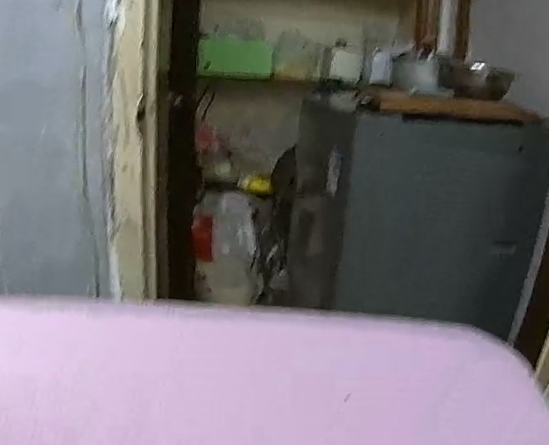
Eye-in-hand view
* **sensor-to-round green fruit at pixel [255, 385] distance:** not in the image
